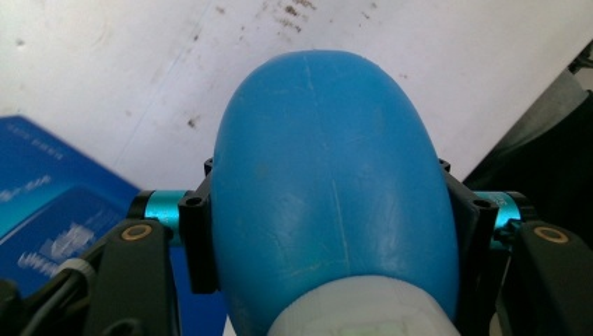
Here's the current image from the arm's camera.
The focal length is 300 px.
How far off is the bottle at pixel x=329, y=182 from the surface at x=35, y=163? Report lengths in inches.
10.7
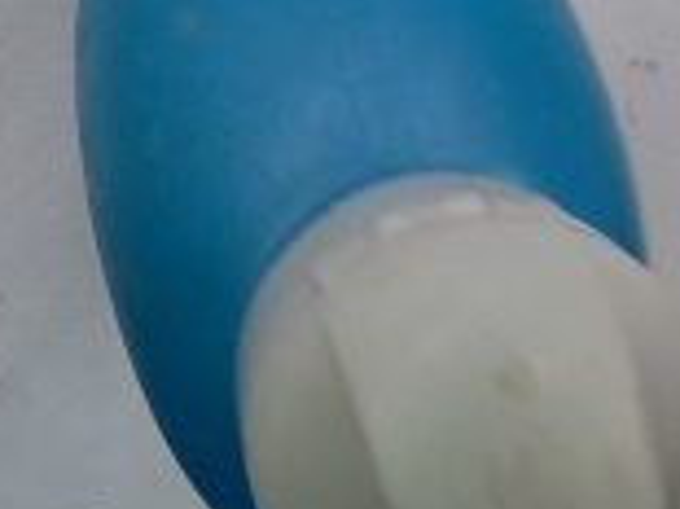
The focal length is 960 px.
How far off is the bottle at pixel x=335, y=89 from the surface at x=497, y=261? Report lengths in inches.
0.9
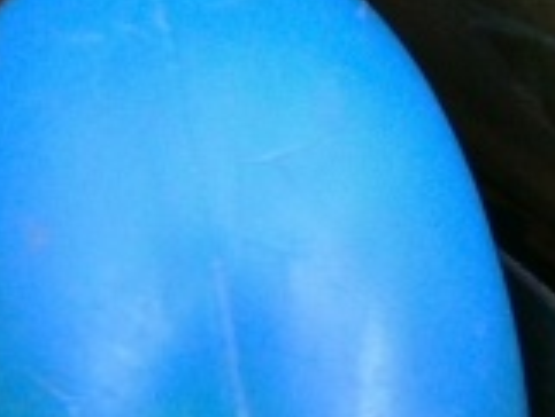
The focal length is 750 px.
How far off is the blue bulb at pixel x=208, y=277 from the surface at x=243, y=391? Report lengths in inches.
0.4
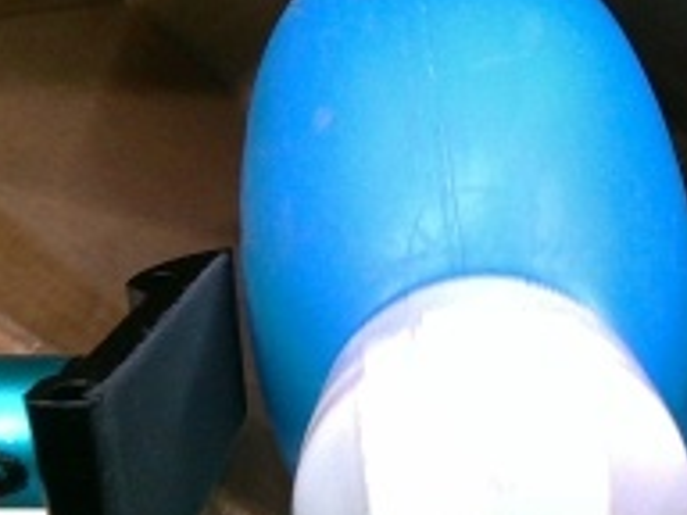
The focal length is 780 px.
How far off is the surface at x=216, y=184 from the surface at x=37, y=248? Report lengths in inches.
2.7
